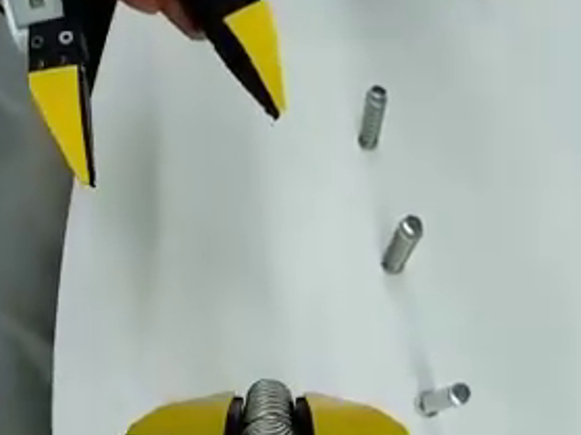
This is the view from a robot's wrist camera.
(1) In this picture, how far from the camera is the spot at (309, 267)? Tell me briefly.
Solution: 29.7 cm, roughly.
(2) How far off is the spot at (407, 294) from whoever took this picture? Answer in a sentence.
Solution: It's roughly 28.7 cm from the lens.
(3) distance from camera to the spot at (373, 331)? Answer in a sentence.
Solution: I'd say 27.4 cm.
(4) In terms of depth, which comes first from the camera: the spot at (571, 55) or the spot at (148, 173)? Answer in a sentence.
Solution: The spot at (148, 173) is nearer the lens.
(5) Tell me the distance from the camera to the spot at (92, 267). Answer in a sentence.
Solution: Its depth is about 29.6 cm.
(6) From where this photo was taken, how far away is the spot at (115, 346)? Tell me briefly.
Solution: Depth: 26.8 cm.
